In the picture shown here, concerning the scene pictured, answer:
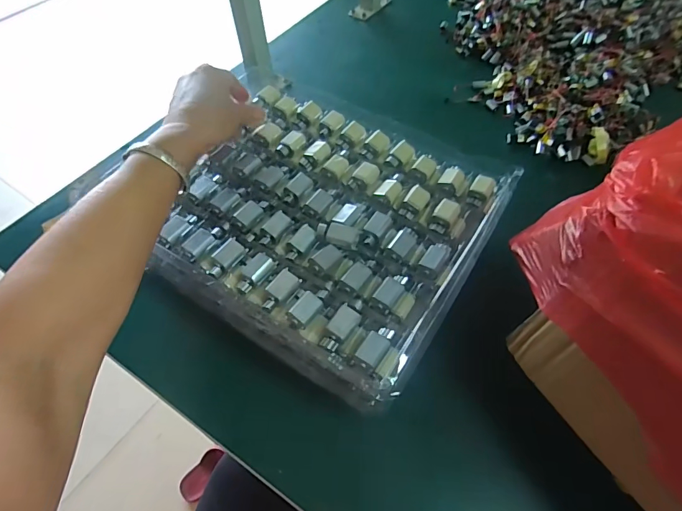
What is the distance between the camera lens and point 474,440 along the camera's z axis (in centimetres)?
39.1

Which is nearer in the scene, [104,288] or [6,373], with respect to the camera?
[6,373]

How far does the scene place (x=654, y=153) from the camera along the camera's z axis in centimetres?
25.5

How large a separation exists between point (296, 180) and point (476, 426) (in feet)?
0.968

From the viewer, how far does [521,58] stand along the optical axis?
629 millimetres

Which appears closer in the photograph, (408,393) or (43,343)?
(43,343)

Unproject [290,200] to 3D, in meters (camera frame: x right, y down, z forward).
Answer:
(-0.049, -0.054, 0.400)

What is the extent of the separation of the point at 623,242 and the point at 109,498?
111.0cm

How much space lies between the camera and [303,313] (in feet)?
1.075

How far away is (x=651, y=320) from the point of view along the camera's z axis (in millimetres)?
239

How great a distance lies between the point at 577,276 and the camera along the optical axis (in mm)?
278

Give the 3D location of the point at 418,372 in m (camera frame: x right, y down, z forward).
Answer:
(0.082, 0.124, 0.434)

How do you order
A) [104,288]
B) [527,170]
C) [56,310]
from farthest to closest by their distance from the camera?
[527,170], [104,288], [56,310]

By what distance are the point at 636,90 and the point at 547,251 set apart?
18.16 inches

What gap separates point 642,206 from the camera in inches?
9.49

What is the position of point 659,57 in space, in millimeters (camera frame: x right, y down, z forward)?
(504, -314, 650)

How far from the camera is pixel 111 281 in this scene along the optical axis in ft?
0.868

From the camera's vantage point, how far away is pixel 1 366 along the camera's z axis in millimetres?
210

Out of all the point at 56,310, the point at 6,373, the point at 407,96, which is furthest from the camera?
the point at 407,96

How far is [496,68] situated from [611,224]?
0.497m

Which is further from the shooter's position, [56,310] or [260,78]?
[260,78]

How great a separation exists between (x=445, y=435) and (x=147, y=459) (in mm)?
844

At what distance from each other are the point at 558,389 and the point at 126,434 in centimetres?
101.9
